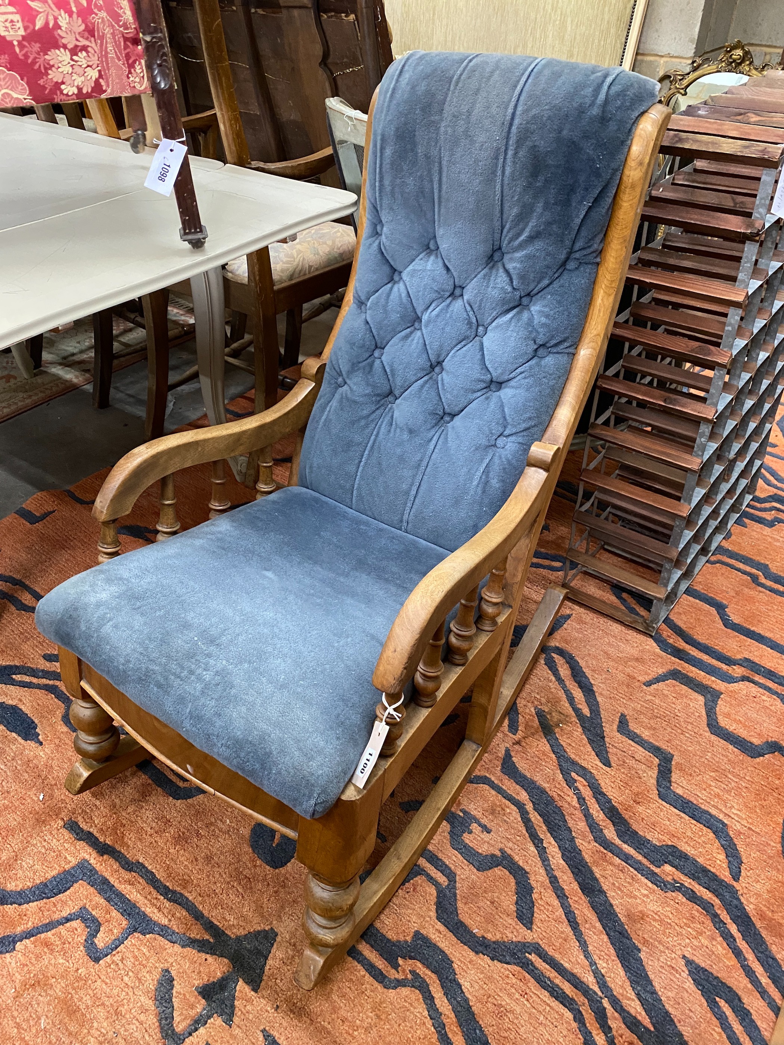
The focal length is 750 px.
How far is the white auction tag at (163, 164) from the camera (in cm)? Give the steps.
Opposite edges: (175, 140), (156, 191)
Physical size ≈ 9.5 cm
Size in pixels = √((175 - 156)² + (191 - 140)²) = 54 px
Distance from the camera = focal length × physical size / size in pixels = 750 × 9.5 / 54 = 131.9 cm
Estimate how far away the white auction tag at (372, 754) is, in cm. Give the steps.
Opposite edges: (384, 721), (356, 786)
Physical size ≈ 8.3 cm
Size in pixels = √((384 - 356)² + (786 - 721)²) = 71 px
Distance from the camera = focal length × physical size / size in pixels = 750 × 8.3 / 71 = 87.7 cm
